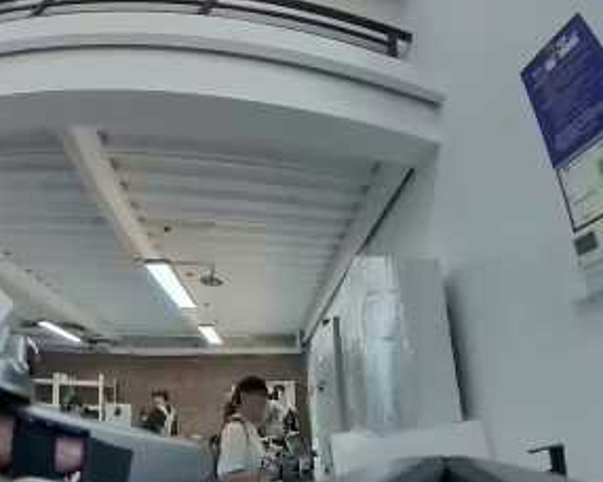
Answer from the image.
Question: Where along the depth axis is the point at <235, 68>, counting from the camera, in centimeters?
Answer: approximately 154.8 cm

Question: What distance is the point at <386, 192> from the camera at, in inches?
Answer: approximately 85.4 in

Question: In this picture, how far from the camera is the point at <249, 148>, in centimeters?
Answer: approximately 216.6 cm

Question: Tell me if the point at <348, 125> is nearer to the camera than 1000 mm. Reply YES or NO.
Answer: NO

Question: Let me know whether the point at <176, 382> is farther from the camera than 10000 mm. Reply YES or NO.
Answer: NO

